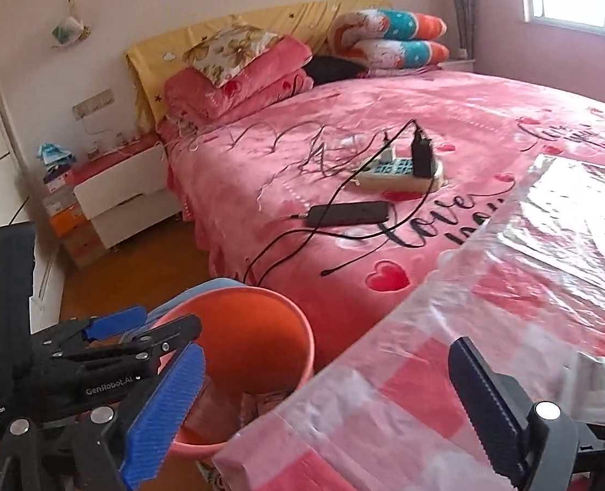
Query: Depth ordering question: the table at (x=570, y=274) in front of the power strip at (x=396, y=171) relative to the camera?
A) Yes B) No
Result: A)
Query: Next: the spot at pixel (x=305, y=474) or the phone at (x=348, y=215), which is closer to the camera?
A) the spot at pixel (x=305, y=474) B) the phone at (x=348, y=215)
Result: A)
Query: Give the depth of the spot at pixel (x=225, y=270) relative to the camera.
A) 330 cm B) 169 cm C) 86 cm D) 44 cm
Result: C)
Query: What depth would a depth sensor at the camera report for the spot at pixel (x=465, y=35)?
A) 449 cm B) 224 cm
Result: B)
